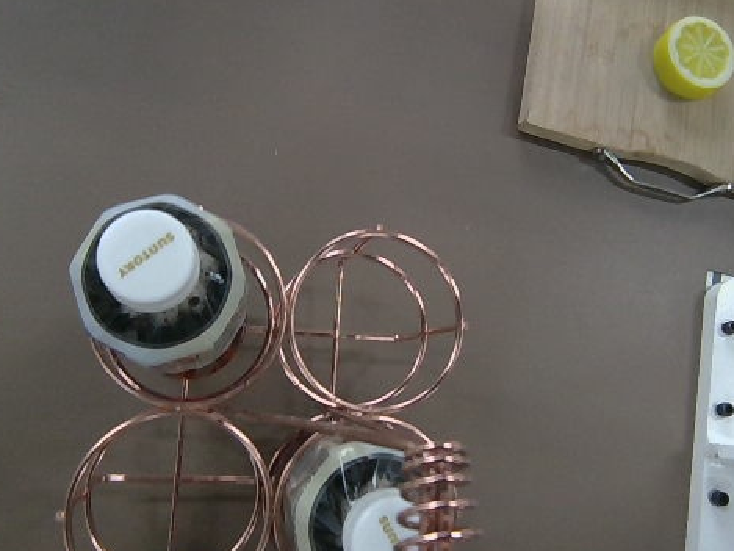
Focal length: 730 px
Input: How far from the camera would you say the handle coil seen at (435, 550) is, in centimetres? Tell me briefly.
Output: The handle coil seen at (435, 550) sits 26.3 cm from the camera.
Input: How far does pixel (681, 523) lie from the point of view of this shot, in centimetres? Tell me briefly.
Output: Along the camera's viewing axis, pixel (681, 523) is 50.4 cm out.
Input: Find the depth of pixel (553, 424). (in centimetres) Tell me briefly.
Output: From where the picture was taken, pixel (553, 424) is about 49.8 cm away.
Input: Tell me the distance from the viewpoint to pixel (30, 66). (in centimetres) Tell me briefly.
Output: From the viewpoint of this photo, pixel (30, 66) is 47.1 cm away.
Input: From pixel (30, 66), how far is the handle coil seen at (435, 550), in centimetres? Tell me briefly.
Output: The straight-line distance between pixel (30, 66) and the handle coil seen at (435, 550) is 39.5 cm.
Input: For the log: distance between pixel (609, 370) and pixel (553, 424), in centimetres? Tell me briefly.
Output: distance from pixel (609, 370) to pixel (553, 424) is roughly 6.0 cm
